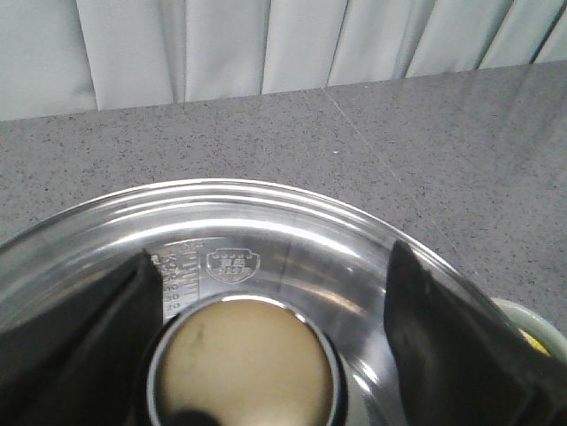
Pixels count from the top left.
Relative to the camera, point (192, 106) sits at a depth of 0.500 m.
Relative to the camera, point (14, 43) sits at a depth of 0.390 m.
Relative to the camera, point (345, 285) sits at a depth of 0.215 m.
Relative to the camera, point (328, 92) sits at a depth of 0.562 m.
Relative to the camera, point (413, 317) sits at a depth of 0.099 m.
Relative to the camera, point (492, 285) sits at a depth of 0.368 m.
